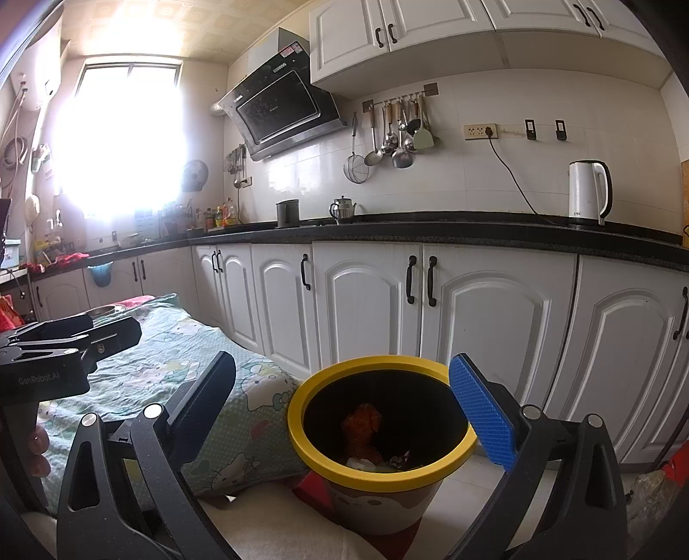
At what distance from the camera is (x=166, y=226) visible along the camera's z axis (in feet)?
6.065

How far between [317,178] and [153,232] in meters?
1.485

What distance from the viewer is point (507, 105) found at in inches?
30.78

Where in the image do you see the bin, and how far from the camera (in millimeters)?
(381, 435), 469 millimeters

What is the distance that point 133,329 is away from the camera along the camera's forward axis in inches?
4.98

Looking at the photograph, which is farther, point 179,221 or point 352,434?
point 179,221

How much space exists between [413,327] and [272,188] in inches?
61.55

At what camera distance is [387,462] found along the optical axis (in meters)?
0.447

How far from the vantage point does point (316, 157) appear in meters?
1.509

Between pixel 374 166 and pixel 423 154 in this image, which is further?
pixel 374 166

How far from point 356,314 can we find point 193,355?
0.532 m

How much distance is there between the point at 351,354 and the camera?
34.47 inches

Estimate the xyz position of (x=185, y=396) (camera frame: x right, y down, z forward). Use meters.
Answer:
(-0.058, 0.042, 0.078)

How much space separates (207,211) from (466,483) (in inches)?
101.12

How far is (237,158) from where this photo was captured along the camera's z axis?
81.12 inches

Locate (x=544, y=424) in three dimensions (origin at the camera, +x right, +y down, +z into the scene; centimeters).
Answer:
(6.4, 4.5, 5.6)

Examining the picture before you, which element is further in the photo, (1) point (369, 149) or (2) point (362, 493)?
(1) point (369, 149)

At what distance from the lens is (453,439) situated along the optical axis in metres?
0.341
